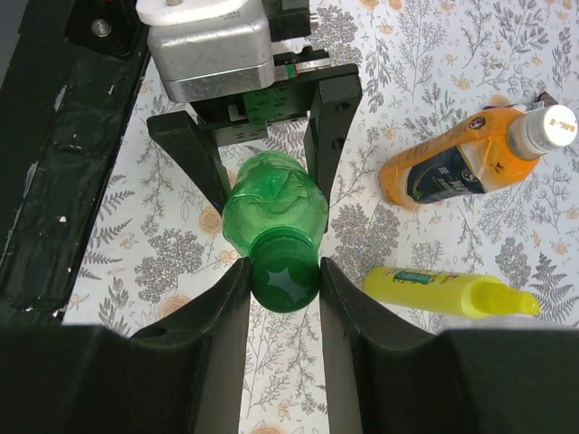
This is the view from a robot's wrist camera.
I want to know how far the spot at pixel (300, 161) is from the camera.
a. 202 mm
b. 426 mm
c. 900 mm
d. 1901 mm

b

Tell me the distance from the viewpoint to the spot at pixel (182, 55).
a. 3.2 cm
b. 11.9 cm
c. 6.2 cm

b

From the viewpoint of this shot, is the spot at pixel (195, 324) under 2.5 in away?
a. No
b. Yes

a

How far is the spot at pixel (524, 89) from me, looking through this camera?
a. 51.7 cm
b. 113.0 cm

a

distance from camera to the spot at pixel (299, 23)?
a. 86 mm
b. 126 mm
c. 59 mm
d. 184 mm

b

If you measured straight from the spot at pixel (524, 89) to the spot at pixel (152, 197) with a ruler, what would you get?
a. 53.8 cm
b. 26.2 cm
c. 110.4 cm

a

